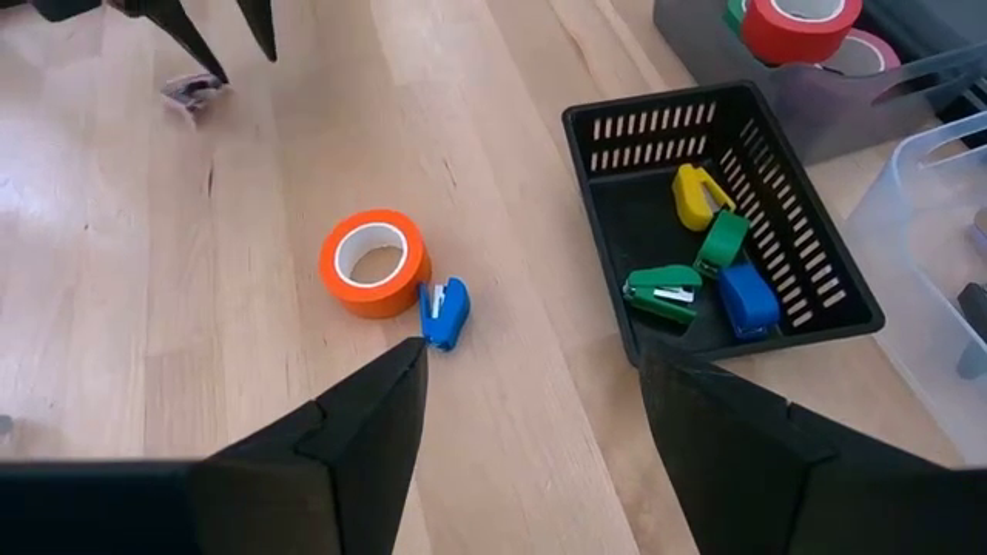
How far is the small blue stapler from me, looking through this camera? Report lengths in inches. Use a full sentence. The photo places the small blue stapler at a depth of 10.7 inches.
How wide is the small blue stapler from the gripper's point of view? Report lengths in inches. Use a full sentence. The span of the small blue stapler from edge to edge is 1.1 inches.
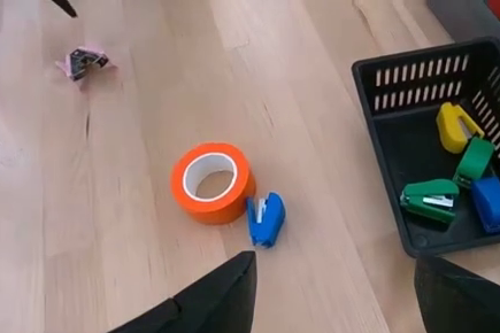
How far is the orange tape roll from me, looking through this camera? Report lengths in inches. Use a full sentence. The photo places the orange tape roll at a depth of 12.0 inches.
